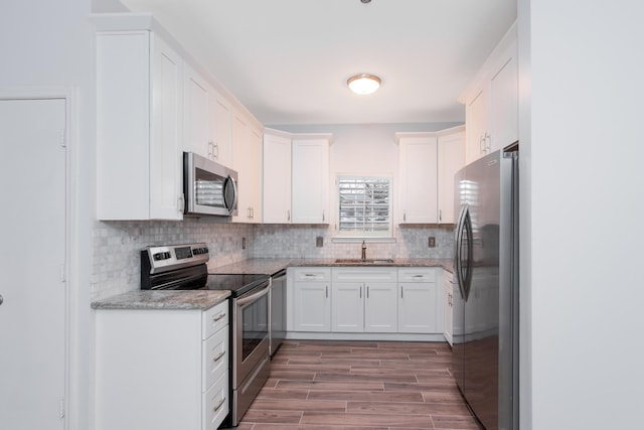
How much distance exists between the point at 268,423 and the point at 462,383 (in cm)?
141

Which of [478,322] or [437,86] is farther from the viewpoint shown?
[437,86]

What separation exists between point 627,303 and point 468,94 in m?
2.04

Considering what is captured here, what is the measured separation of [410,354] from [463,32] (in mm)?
2927

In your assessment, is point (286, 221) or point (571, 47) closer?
point (571, 47)

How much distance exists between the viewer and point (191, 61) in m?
2.58

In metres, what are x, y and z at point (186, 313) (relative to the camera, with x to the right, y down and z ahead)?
(-0.72, 0.52, 2.04)

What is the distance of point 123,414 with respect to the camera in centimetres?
202

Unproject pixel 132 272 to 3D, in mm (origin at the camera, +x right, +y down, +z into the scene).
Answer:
(-1193, 361, 2414)

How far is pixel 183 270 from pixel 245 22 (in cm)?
184

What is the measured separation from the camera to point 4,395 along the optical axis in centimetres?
201

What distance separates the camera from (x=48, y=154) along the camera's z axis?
2.03 metres

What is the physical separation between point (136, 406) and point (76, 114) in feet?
5.18

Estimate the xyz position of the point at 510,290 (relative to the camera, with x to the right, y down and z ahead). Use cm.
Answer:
(102, 41, 208)

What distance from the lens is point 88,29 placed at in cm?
206

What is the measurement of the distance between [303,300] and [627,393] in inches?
118

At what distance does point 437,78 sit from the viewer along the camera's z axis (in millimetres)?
3424

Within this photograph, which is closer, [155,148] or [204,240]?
[155,148]

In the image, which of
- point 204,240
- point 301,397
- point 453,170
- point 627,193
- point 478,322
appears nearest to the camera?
point 627,193

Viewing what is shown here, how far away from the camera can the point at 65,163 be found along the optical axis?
2.04 metres

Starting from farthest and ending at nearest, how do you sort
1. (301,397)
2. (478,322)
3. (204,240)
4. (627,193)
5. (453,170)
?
(453,170) > (204,240) > (301,397) > (478,322) > (627,193)

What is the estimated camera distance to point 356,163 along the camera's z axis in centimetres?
496

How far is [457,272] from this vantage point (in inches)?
111
